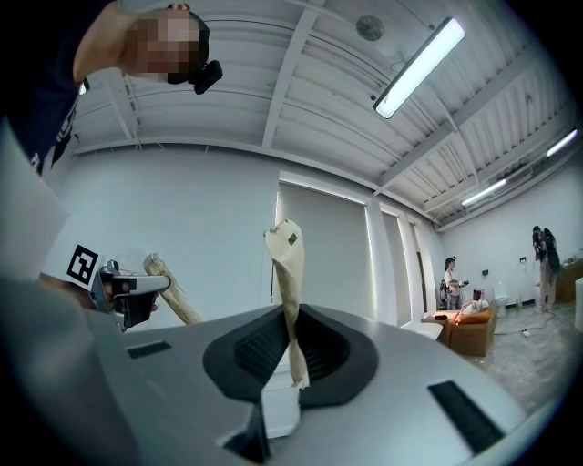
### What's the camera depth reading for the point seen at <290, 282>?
9.2 cm

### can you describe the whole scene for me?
it's a wide fisheye view of a big white room with a beamed ceiling and long strip lights. a pale, cream-coloured item stands upright in front of the dark jaws of a gripper, and someone leans in at the upper left with their face blurred out. further back on the right, a couple of people stand near a brown piece of furniture.

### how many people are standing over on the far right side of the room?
two people

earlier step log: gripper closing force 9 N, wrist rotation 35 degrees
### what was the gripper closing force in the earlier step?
the gripper closing force was 9 N.

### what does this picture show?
a fisheye shot from a gripper with a cream-coloured item upright at its jaws, in a white room with a few people around.

